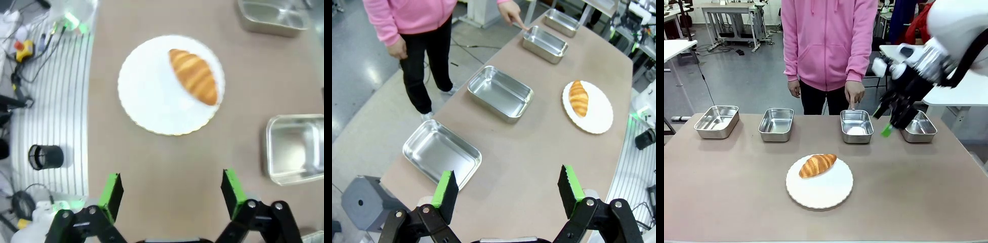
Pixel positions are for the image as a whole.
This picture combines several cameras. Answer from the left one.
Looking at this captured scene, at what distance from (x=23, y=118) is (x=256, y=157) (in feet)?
2.67

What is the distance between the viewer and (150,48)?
0.39 meters

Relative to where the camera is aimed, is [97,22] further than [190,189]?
Yes

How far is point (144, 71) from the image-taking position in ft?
1.27

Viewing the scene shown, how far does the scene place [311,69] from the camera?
0.34 m

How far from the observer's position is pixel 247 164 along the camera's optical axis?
0.34 m

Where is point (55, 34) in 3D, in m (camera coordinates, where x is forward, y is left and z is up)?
(0.601, 0.441, 0.376)

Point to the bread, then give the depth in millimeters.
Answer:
(193,76), 335 millimeters

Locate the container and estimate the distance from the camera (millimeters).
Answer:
[296, 148], 327 millimeters

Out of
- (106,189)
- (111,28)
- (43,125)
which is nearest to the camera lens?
(106,189)

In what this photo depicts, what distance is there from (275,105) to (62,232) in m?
0.42

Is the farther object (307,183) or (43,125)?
(43,125)

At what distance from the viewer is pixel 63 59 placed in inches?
23.62

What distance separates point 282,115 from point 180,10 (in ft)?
1.14

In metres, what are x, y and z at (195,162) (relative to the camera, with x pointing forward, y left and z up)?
(0.357, -0.066, -0.074)

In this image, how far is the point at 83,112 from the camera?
22.16 inches

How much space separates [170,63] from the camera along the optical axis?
0.37 meters

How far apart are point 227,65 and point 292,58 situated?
0.611ft

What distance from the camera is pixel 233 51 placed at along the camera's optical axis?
375 millimetres
